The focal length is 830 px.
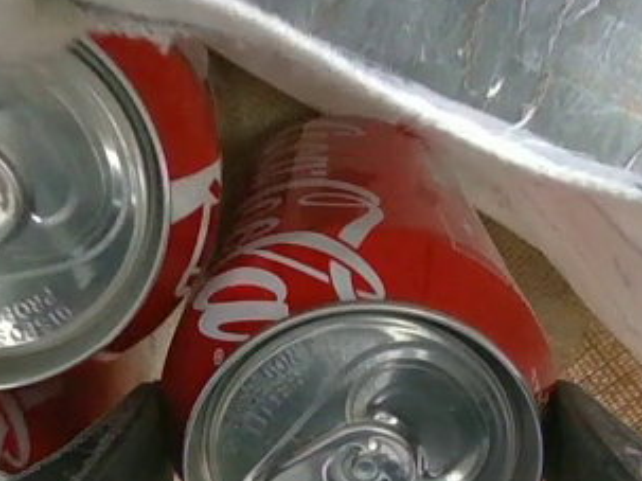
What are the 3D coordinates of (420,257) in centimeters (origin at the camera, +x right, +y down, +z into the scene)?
(1.5, 0.3, 12.3)

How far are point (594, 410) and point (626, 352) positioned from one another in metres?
0.093

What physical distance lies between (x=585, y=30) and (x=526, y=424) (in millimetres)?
140

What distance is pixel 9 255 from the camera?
0.369 feet

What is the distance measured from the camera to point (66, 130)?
10.9 cm

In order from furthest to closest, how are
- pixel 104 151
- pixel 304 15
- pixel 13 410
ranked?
pixel 304 15, pixel 13 410, pixel 104 151

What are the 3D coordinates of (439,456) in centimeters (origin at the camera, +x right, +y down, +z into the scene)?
(1.8, 3.3, 12.3)

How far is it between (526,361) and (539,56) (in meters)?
0.128

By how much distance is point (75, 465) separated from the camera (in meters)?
0.106

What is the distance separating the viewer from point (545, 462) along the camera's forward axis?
134 mm

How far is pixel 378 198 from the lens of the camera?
0.139 meters

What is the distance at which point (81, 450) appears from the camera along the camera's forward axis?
0.111 meters

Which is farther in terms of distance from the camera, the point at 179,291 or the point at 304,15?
the point at 304,15

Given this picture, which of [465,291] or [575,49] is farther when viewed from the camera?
[575,49]

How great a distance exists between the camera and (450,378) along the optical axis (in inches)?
4.71

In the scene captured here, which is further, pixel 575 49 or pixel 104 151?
pixel 575 49

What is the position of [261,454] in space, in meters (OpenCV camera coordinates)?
(-0.009, 0.032, 0.122)

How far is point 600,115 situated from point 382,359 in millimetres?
143

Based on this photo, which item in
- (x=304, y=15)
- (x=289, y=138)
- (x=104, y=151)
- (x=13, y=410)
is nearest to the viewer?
(x=104, y=151)

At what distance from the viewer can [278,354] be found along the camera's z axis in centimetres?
11.8

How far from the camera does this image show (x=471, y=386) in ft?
0.394

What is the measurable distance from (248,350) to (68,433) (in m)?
0.038

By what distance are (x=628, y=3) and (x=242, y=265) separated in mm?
151
